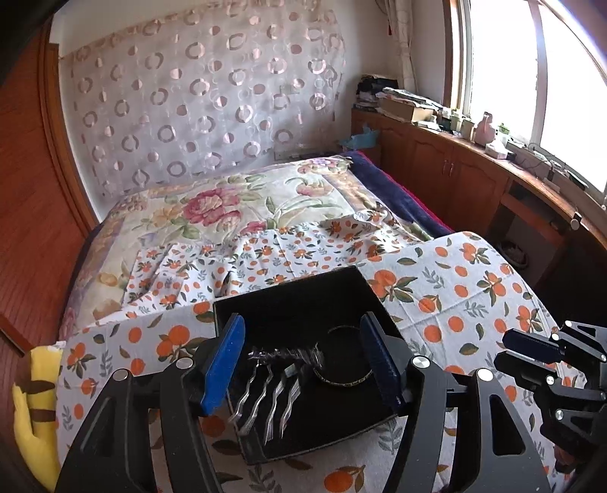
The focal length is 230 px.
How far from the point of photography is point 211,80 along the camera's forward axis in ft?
4.20

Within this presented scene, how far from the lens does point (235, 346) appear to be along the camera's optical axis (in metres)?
0.10

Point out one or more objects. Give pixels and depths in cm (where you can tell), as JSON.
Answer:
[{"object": "dark bangle", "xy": [343, 364]}, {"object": "floral bed", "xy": [228, 204], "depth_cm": 94.2}, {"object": "yellow plush toy", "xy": [33, 409]}, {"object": "silver jewelled hair comb", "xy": [276, 396], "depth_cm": 16.4}, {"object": "black open box", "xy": [303, 299], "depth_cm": 20.0}]

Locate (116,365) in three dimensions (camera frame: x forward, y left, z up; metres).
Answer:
(0.179, 0.210, -0.121)

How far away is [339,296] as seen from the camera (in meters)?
0.21

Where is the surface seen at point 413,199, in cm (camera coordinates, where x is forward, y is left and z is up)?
(93.1, -48.9, 26.0)

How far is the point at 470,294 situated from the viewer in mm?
238

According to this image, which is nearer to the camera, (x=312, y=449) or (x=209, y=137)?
(x=312, y=449)

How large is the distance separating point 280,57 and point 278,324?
1.98m

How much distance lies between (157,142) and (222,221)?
1.27 meters

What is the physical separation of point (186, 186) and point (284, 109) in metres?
1.10

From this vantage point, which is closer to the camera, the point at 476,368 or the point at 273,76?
the point at 476,368

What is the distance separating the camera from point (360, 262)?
11.25 inches

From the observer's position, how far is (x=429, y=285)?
10.02 inches

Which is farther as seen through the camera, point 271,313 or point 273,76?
point 273,76

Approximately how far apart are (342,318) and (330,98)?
2050mm

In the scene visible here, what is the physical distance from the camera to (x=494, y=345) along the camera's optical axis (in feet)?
0.60

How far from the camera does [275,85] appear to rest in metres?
1.47
